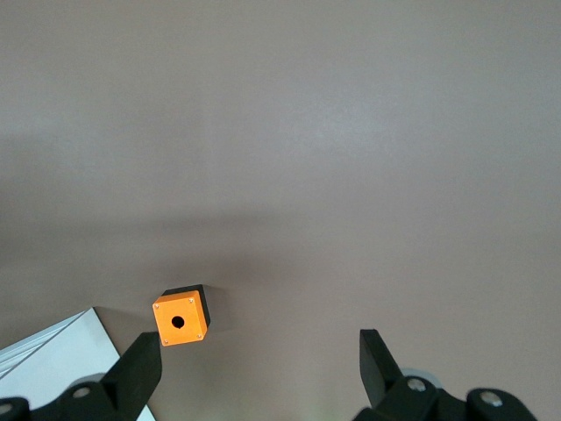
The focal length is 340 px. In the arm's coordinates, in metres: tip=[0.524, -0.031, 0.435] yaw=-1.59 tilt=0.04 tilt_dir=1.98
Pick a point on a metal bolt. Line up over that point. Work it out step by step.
Metal bolt: at (487, 396)
Where the gripper would land: (282, 213)
Offset right in the image ≈ 0.072 m
Offset up in the image ≈ 0.014 m (as if seen from straight overhead; perspective puts the point's pixel below the landing spot)
Image right, in the arm's axes = (cos(yaw), sin(yaw)) = (cos(-1.59), sin(-1.59)) = (-0.019, -1.000)
Image up, in the arm's axes = (-sin(yaw), cos(yaw)) = (1.000, -0.019)
Move = offset right × image right + offset up × image up = 0.072 × (-0.019, -1.000) + 0.014 × (1.000, -0.019) = (0.013, -0.072) m
Target = tip + move = (0.524, -0.031) + (0.013, -0.072) = (0.537, -0.103) m
Distance to move = √(0.013² + (-0.072)²) = 0.073 m
Lined up to begin with (within 0.02 m)? 0.073 ≥ 0.02, so no
